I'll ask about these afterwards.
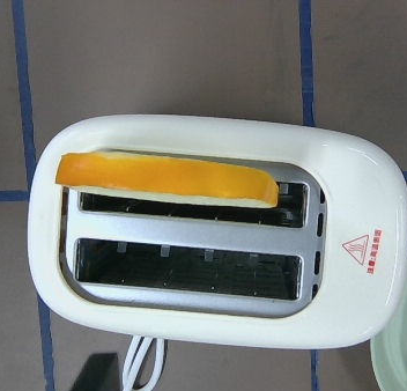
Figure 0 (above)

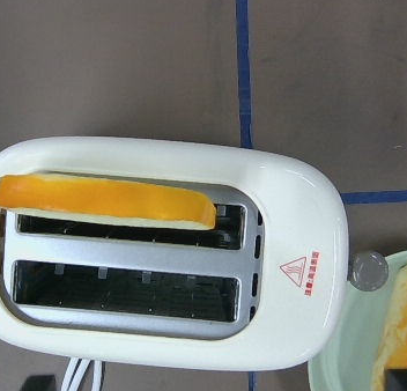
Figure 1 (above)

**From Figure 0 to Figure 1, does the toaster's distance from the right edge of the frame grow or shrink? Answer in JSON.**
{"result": "grow"}

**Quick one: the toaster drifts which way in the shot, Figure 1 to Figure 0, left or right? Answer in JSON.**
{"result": "right"}

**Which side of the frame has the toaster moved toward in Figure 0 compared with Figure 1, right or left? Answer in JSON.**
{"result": "right"}

